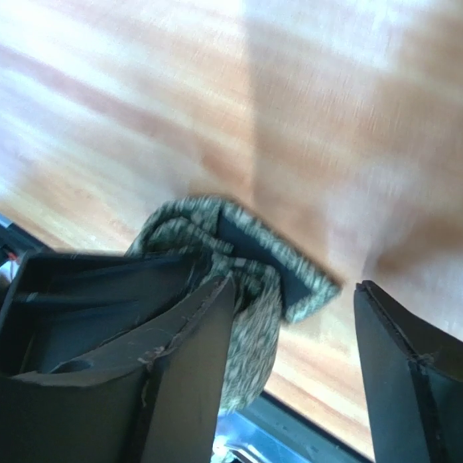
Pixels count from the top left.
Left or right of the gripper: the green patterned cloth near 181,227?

Left.

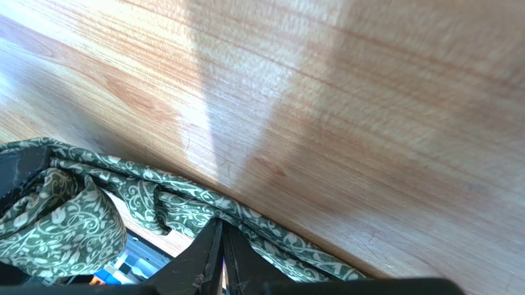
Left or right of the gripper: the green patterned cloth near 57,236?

Left.

